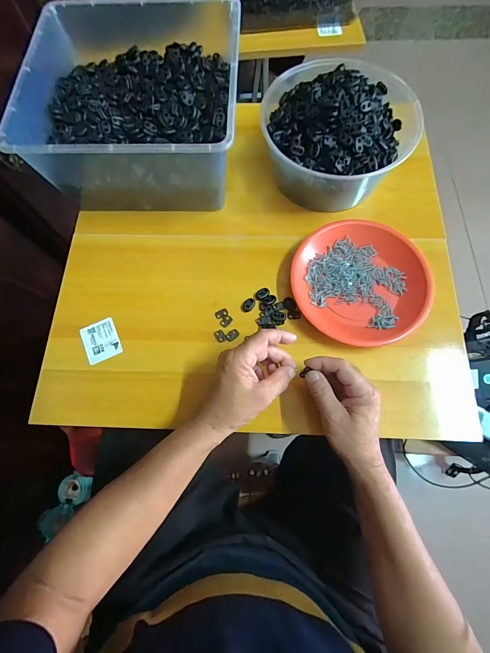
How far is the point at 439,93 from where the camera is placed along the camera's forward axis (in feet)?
4.809

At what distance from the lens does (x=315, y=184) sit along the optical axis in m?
0.452

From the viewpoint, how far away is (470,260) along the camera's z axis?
1076 mm

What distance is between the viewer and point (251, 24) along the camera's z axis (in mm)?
644

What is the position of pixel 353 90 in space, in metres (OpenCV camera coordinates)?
(0.152, -0.331, 0.436)

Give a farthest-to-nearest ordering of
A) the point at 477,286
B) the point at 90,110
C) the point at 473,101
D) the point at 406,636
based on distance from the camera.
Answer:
1. the point at 473,101
2. the point at 477,286
3. the point at 90,110
4. the point at 406,636

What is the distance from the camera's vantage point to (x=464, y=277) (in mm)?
1099

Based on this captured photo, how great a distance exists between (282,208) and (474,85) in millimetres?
1543

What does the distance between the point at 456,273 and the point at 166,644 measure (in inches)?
50.44

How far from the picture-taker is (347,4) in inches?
26.18

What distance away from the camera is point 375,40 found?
1.501m

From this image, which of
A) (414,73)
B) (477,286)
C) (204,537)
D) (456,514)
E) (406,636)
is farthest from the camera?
(414,73)

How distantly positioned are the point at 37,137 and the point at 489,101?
5.879 ft

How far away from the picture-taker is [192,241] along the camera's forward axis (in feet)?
1.921

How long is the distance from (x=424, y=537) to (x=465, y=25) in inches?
85.49

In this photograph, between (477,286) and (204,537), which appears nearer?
(204,537)

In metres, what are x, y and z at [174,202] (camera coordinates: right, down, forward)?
(-0.113, -0.199, 0.498)

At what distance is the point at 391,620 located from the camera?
1.008 feet

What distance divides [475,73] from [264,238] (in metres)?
1.603

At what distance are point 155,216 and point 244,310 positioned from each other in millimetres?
258

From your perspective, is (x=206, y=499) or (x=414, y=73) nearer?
(x=206, y=499)

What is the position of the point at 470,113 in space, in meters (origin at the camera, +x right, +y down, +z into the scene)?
(1.008, -0.950, 1.386)
